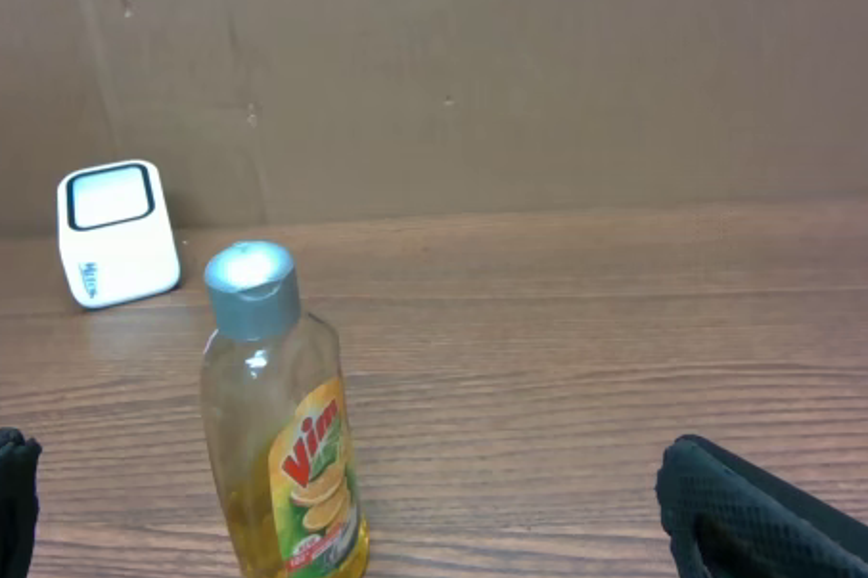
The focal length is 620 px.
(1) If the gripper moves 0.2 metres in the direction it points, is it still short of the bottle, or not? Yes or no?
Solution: no
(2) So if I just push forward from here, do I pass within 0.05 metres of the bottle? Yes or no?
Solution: no
